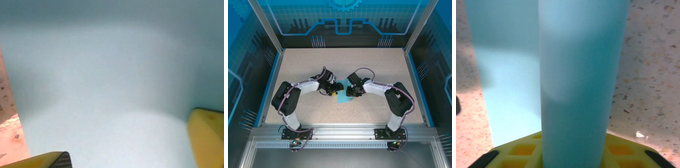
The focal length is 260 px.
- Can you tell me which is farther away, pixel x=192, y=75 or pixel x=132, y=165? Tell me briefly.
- Ranking pixel x=192, y=75 and pixel x=132, y=165 by depth, the farther comes out as pixel x=132, y=165.
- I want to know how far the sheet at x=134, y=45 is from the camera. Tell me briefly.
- Measured from the camera, the sheet at x=134, y=45 is 12.7 cm away.
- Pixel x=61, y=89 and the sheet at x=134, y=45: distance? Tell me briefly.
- The vector from pixel x=61, y=89 to the sheet at x=134, y=45 has a length of 4.1 cm.
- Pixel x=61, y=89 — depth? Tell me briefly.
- The range from the camera to pixel x=61, y=89 is 11.6 cm.
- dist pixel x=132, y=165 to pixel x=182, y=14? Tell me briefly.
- Taking depth into account, pixel x=132, y=165 and pixel x=182, y=14 are 9.9 cm apart.
